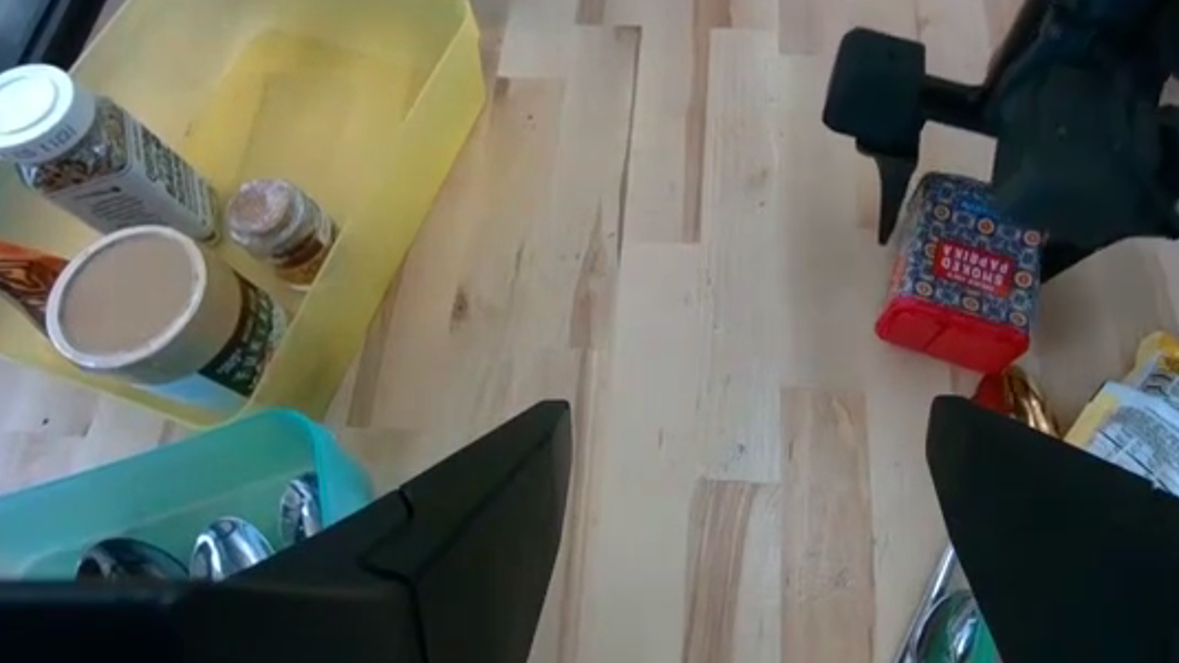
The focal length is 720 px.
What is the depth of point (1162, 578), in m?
0.061
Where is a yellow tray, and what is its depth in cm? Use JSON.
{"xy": [294, 62], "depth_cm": 44.9}
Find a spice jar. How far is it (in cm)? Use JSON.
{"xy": [93, 161], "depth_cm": 32.1}
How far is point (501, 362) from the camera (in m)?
0.371
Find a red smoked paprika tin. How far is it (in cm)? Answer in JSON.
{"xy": [966, 283], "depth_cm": 33.7}
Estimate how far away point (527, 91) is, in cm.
43.9
